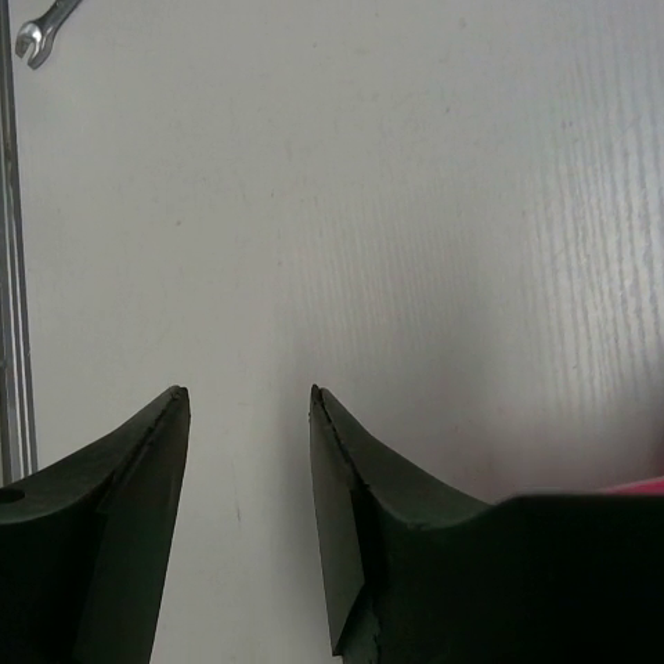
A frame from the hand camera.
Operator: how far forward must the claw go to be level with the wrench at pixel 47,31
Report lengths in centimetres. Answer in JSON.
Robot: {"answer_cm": 32.1}
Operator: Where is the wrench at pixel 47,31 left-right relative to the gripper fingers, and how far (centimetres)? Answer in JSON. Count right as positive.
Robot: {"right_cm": -15.2}
